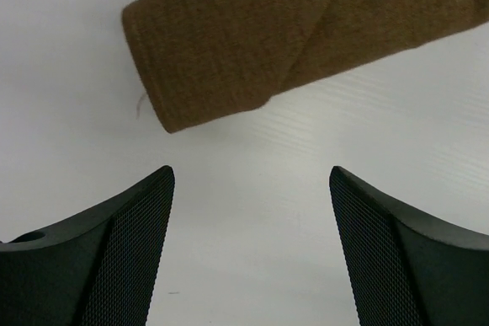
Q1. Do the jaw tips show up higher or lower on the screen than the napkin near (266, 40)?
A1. Lower

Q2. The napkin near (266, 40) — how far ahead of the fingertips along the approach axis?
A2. 78 mm

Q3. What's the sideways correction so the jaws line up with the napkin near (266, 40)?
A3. Right 9 mm

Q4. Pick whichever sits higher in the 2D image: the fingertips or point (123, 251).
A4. The fingertips

